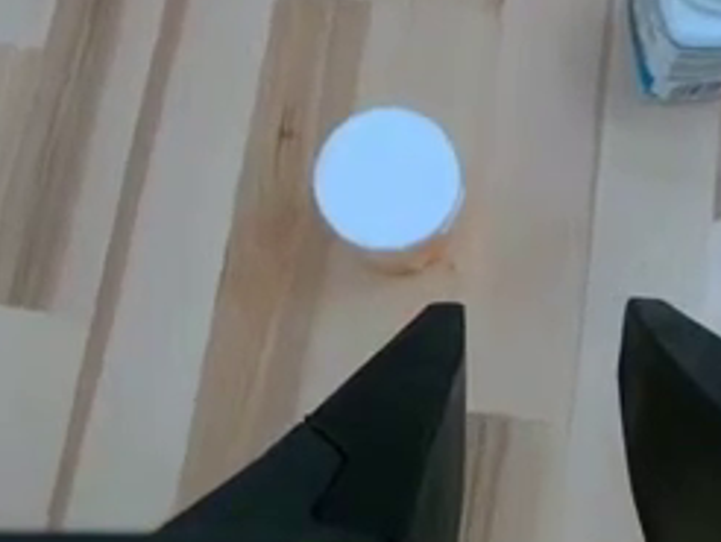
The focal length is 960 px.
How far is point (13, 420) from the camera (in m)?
0.342
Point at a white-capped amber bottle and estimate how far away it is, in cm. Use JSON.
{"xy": [388, 191], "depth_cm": 29.1}
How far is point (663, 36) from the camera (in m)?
0.320
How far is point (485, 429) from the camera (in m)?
0.338
